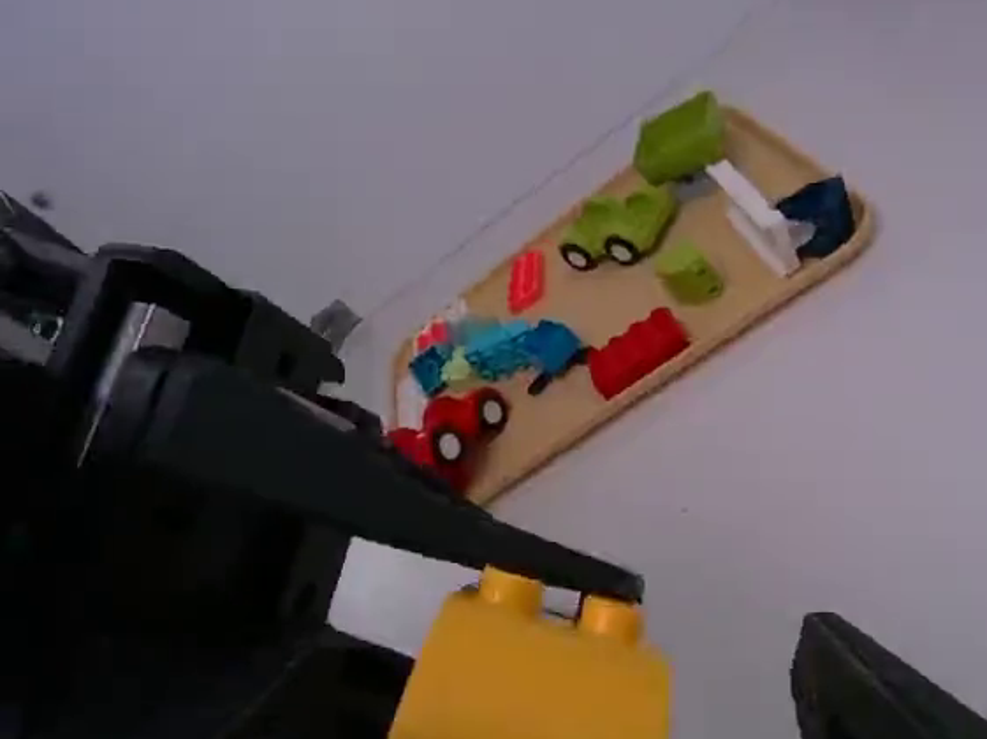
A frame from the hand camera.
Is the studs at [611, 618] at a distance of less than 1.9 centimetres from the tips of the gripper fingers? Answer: yes
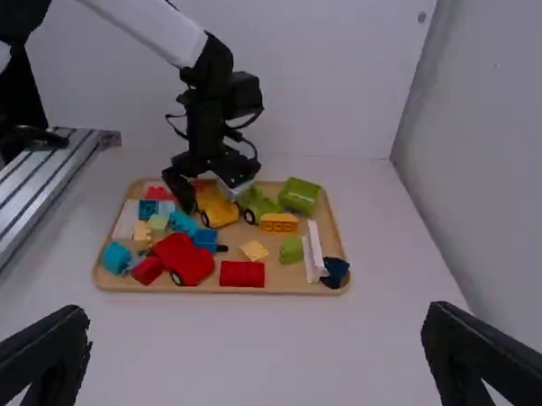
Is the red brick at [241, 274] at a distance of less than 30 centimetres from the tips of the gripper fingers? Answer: no
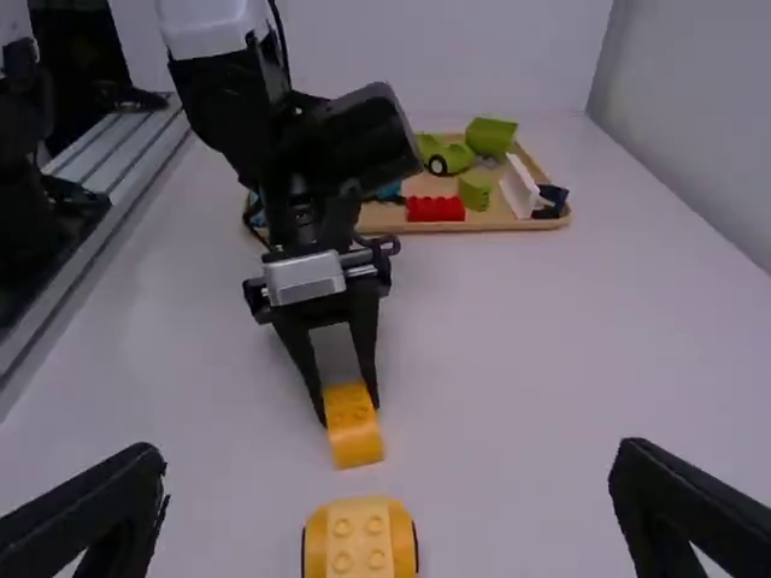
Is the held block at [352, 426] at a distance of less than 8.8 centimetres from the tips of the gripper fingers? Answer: no
